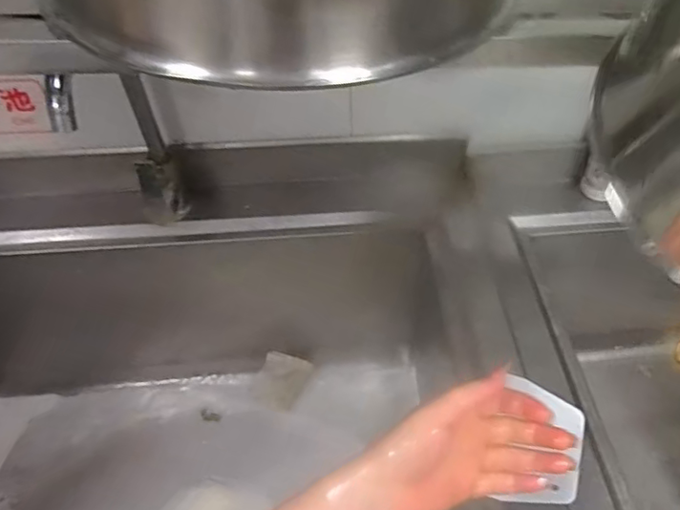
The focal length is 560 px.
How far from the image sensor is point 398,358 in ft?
3.714

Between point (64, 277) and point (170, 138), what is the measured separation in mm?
380

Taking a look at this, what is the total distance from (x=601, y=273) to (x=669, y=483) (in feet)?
1.445

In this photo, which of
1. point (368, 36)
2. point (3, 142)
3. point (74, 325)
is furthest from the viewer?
point (74, 325)

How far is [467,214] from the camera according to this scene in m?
0.852

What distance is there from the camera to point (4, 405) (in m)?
1.124

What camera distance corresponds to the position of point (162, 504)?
0.973m

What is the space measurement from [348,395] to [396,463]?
0.744 meters

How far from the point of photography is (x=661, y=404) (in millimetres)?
1151

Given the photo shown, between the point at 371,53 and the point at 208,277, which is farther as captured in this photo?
the point at 208,277

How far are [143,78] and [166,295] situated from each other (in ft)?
1.748

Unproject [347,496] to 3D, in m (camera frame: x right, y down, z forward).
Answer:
(0.006, 0.158, 0.370)

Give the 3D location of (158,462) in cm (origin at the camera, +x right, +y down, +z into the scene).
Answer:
(-31.0, 36.0, 102.3)

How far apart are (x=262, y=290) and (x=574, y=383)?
2.298 feet

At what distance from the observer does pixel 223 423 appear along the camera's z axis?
106.6cm

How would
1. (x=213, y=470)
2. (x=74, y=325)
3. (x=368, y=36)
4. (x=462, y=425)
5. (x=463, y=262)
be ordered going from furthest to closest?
1. (x=74, y=325)
2. (x=213, y=470)
3. (x=463, y=262)
4. (x=368, y=36)
5. (x=462, y=425)

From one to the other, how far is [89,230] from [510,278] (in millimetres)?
617

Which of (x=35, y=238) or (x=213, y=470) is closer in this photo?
(x=35, y=238)

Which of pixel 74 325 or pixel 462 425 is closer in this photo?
pixel 462 425

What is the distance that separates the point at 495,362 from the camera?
70.4 centimetres

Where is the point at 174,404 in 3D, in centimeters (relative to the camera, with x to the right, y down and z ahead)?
(-30.4, 28.0, 110.2)

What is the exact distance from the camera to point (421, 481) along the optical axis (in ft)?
1.238

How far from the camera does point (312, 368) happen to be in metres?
1.125
